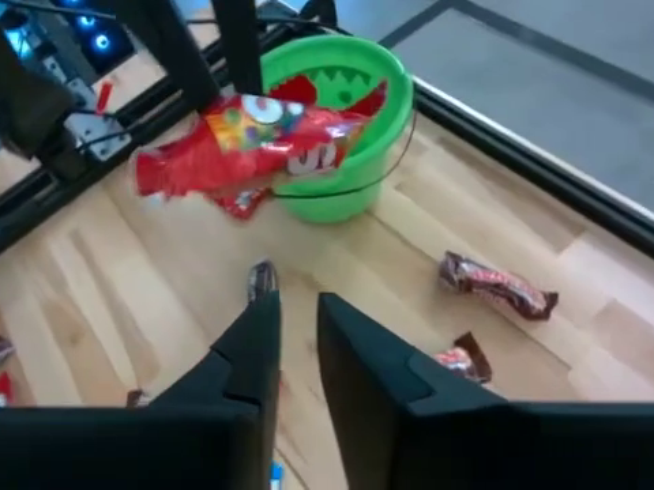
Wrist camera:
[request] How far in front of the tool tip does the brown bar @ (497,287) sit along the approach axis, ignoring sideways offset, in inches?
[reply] roughly 9.8 in
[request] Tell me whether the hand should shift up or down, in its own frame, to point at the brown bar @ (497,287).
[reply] down
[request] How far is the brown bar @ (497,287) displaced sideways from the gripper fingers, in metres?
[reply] right by 0.190 m
